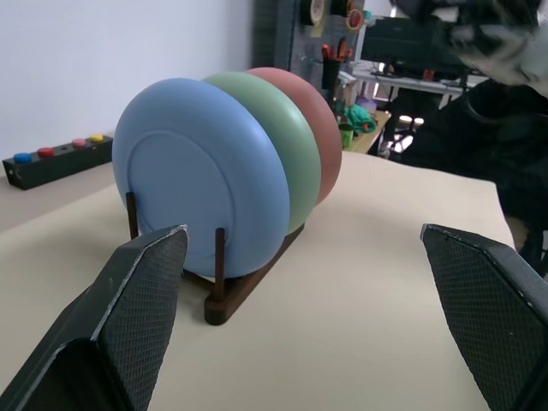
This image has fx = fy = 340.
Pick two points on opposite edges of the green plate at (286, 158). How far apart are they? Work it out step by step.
Actual span ≈ 13.4 cm
Opposite edges: (239, 73), (313, 206)
Span in pixels = sqrt((313 - 239)^2 + (206 - 73)^2) = 152 px
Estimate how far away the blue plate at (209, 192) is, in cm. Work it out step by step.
Actual span ≈ 16.6 cm
Opposite edges: (149, 87), (254, 270)
Span in pixels = sqrt((254 - 149)^2 + (270 - 87)^2) = 211 px
Distance from the camera = focal length * actual span / span in pixels = 340 * 16.6 / 211 = 26.7 cm
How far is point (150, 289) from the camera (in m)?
0.074
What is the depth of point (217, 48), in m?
0.865
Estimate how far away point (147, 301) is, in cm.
7.3
